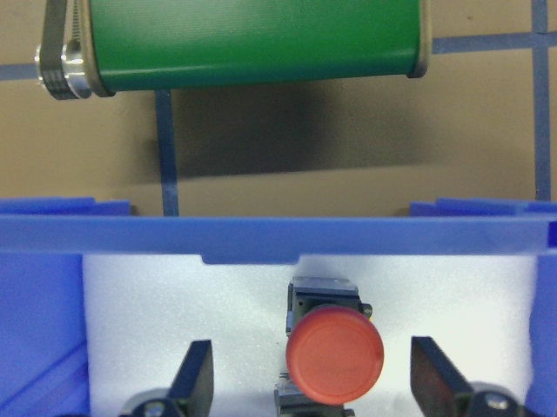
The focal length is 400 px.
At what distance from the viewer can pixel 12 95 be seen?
0.261 m

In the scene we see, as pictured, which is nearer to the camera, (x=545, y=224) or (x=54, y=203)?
(x=545, y=224)

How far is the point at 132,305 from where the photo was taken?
0.244 metres

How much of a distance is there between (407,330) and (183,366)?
15.6cm

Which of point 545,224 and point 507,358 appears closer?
point 545,224

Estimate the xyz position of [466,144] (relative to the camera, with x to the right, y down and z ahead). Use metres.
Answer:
(0.117, -0.040, 0.255)

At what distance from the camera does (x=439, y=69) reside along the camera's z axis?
253 millimetres

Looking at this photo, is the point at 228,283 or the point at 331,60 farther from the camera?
the point at 228,283

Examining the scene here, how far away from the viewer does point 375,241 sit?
0.123 meters

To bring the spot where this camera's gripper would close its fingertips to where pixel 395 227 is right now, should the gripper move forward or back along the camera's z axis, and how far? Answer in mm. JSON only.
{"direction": "back", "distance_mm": 38}

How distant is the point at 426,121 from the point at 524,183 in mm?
74

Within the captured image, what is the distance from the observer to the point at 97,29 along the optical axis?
18.8 cm

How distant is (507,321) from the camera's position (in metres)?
0.238

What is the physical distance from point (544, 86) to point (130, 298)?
287mm

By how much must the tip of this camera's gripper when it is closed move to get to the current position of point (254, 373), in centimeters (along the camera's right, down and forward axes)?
(-2.7, 4.3, 8.5)

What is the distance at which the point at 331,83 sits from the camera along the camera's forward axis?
0.255 metres

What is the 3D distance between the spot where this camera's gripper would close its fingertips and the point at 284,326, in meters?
0.086

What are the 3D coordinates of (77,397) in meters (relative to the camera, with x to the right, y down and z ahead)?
(-0.118, 0.110, 0.234)

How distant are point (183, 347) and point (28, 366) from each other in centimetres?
8.1

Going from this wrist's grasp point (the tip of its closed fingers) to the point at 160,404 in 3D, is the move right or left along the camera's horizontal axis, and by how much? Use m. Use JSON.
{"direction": "left", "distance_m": 0.043}

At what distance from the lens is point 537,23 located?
9.85 inches

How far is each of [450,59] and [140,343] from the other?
0.259 metres

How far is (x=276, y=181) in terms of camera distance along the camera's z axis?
259 millimetres

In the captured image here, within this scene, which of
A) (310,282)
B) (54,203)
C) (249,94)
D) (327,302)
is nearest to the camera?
(54,203)

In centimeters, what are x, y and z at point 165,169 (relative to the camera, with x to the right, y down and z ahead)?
(-7.4, -2.5, 26.1)

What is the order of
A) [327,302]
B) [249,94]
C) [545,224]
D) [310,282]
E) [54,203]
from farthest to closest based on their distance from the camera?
[249,94] → [310,282] → [327,302] → [54,203] → [545,224]

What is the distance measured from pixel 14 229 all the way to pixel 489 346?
9.76 inches
